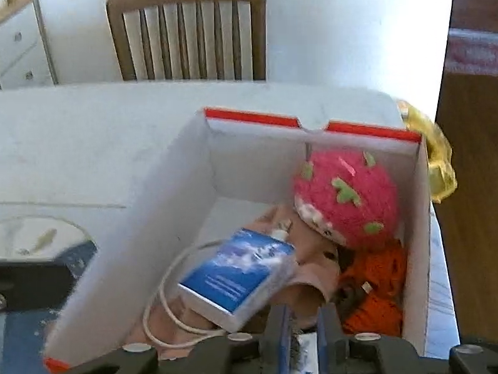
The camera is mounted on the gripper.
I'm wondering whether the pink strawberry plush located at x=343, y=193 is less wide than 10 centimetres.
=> yes
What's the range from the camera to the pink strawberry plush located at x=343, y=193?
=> 35.3 centimetres
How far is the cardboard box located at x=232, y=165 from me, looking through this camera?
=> 43.7 centimetres
